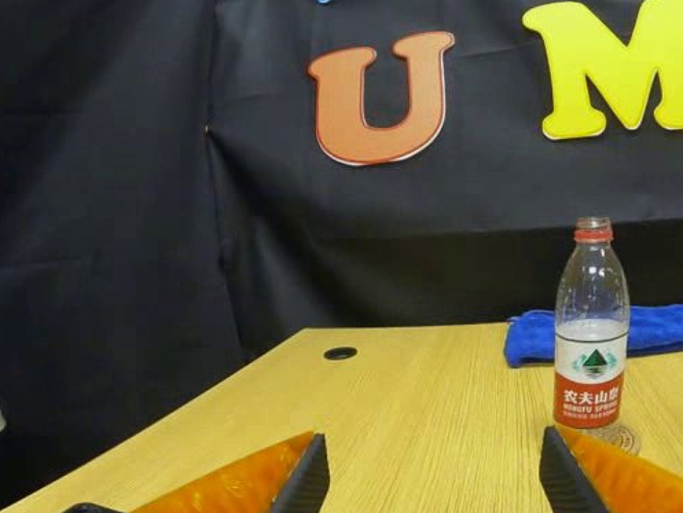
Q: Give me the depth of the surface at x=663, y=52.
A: about 0.508m
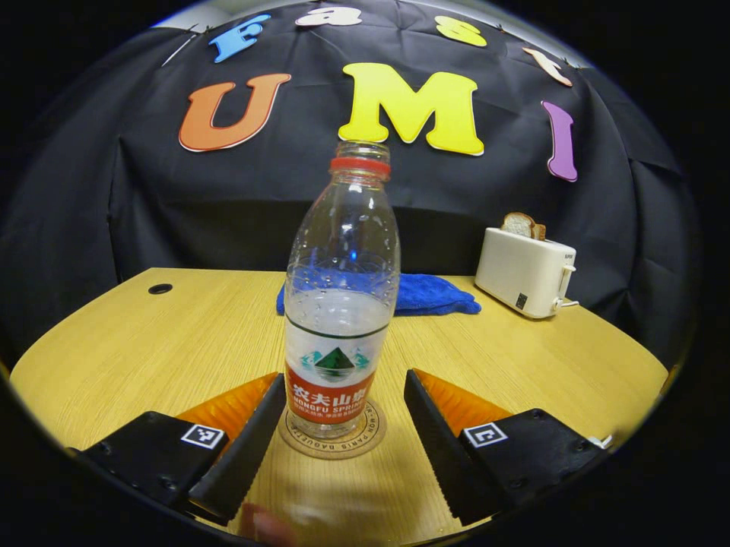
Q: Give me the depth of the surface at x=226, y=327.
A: about 0.272m
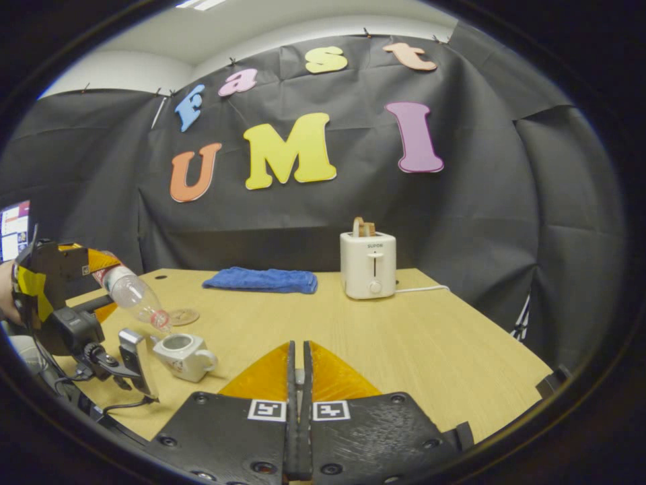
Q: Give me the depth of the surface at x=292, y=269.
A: about 0.769m
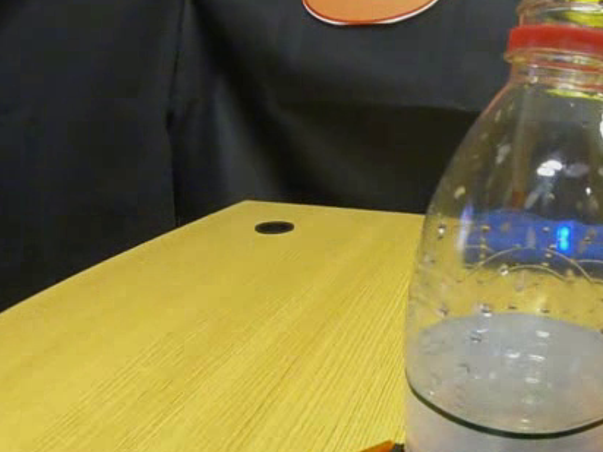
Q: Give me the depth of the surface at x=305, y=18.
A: about 0.690m
